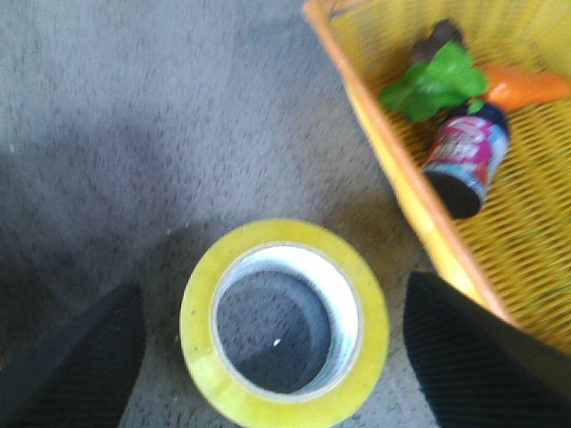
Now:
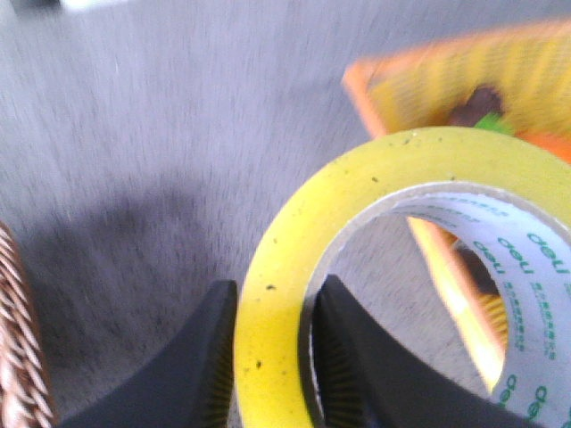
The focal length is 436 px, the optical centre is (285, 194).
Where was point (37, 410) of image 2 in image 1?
out of view
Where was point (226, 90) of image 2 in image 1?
[181, 26]
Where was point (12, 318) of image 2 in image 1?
out of view
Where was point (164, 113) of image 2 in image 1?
[115, 47]
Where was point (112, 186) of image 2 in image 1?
[60, 119]
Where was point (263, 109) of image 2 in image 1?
[221, 45]
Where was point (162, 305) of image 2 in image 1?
[119, 235]
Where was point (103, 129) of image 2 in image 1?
[48, 63]
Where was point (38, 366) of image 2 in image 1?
out of view
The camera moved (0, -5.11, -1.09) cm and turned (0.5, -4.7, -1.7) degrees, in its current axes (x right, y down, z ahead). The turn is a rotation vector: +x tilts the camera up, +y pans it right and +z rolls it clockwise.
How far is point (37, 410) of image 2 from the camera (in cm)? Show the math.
Same point in image 1: out of view, so can't triangulate
Depth by eye ≈ 20.9 cm
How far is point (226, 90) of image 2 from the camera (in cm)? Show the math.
Same point in image 1: (181, 26)
Lens distortion: small
Corrected for the turn = (181, 26) rotated by (-0.5, 4.7, 1.7) degrees = (223, 30)
Shift in y = 30 − 90 = -60 px
Pixels from centre = 30 − 194 = -164 px
Depth = (focal length × move down − pixels from centre × move ahead) ÷ shift = (436 × (-5.11) − (-164) × (-1.09)) ÷ (-60) = (-2227.96 − 178.76) ÷ (-60) = -2406.72 ÷ (-60) = 40.1 cm
